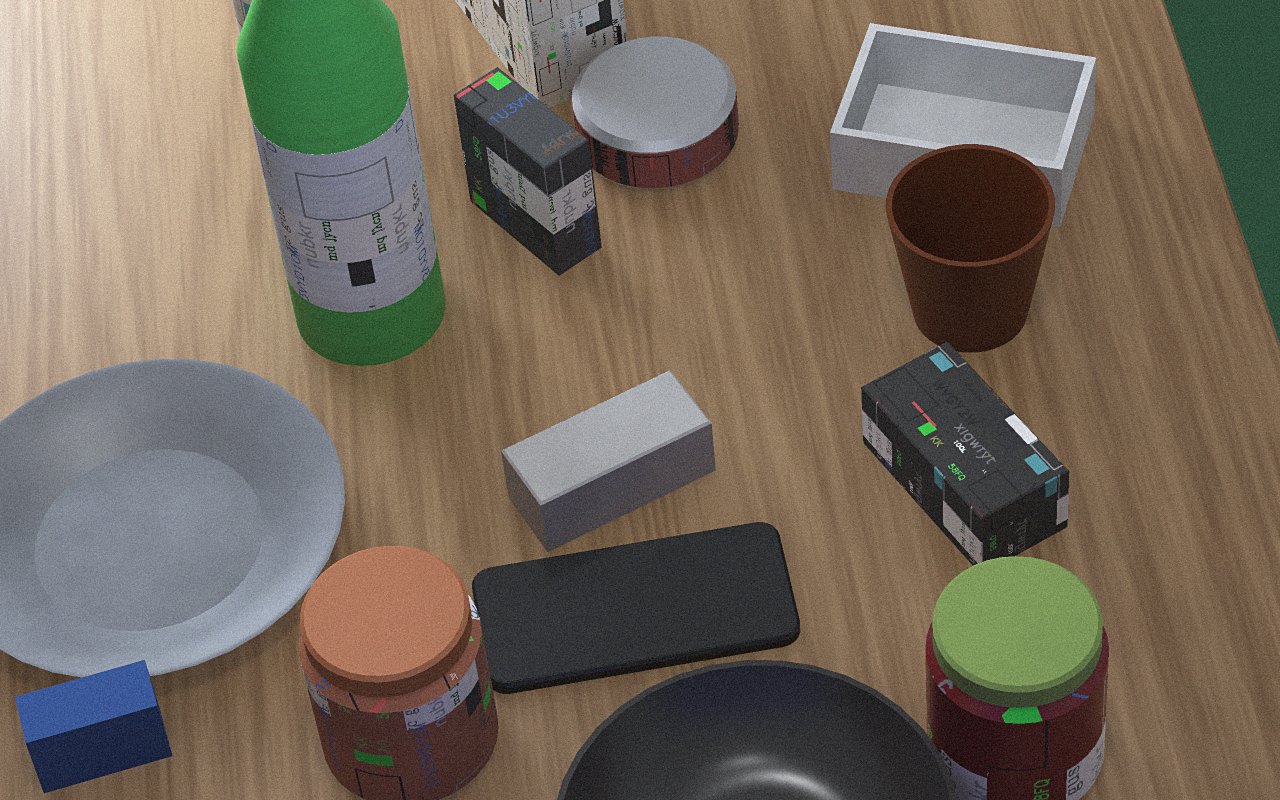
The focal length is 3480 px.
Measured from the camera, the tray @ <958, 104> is 1.81 m away.
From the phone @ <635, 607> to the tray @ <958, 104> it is 0.36 m.
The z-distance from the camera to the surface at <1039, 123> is 1.80 m.
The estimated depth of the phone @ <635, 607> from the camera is 1.61 m.
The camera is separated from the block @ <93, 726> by 1.55 m.
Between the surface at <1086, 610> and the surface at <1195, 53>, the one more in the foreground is the surface at <1086, 610>.
